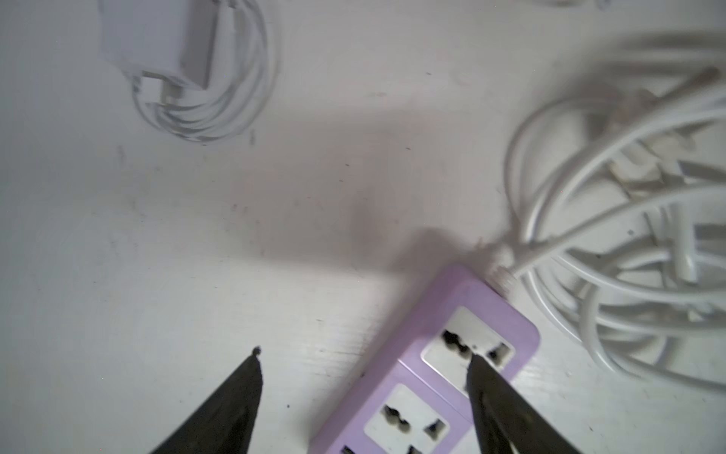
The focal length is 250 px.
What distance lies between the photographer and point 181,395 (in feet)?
0.600

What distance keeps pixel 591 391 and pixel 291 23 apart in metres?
0.284

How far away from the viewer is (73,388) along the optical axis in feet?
0.631

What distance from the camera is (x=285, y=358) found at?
0.173 metres

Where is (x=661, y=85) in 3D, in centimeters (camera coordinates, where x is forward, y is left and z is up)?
(14.4, -17.0, 7.2)

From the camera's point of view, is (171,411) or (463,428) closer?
(463,428)

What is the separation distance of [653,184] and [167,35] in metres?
0.281

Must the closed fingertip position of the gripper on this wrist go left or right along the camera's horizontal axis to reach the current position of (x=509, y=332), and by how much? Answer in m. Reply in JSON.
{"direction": "right", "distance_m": 0.074}

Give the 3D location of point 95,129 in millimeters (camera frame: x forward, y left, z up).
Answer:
(183, 192, 62)

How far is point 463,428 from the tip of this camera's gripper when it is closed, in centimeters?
8.1

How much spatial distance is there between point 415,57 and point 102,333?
0.285 m

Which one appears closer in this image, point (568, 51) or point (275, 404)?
point (568, 51)

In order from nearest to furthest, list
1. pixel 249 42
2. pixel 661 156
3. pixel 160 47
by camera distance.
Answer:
1. pixel 661 156
2. pixel 160 47
3. pixel 249 42

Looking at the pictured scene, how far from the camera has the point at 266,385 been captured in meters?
0.175

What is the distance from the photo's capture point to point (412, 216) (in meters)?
0.161

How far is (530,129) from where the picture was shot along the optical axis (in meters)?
0.152

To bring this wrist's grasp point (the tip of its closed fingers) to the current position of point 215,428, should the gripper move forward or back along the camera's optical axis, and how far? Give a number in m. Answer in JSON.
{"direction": "back", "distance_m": 0.027}

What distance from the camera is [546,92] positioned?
5.91 inches

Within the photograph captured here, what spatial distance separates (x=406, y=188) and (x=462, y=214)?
3.8 cm

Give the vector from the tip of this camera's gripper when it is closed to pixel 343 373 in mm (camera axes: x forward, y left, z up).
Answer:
(75, 11, -43)

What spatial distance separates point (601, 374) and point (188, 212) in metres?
0.281

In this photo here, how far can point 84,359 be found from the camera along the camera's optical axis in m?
0.190

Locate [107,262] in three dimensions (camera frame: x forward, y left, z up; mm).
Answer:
(186, 186, -28)

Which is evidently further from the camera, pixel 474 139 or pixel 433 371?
pixel 474 139

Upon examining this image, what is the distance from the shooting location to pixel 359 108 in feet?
0.532

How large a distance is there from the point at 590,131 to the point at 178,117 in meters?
0.263

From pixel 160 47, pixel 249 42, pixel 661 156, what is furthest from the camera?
pixel 249 42
